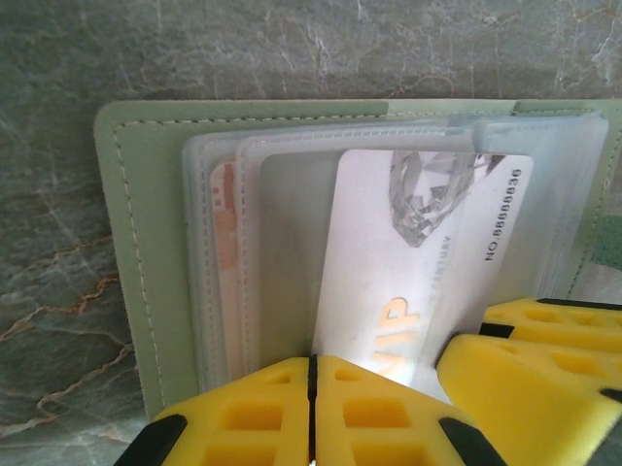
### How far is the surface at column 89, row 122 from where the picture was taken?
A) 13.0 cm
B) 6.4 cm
B

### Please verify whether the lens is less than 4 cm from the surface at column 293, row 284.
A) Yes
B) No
B

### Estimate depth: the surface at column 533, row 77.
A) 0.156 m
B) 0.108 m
B

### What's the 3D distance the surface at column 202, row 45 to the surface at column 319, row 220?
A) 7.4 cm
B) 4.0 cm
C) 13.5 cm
B

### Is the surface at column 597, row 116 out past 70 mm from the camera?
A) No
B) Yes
B

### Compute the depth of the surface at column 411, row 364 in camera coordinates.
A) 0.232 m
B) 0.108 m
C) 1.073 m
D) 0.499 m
B

